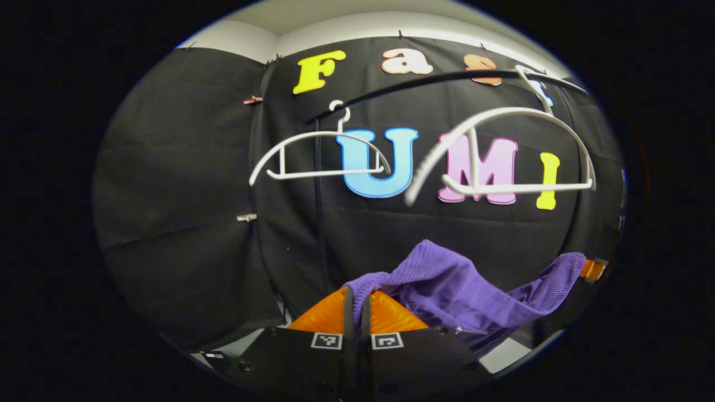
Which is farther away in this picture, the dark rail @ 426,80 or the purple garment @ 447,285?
The dark rail.

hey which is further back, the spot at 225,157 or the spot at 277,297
The spot at 277,297.

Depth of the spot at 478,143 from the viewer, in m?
Around 0.513 m.

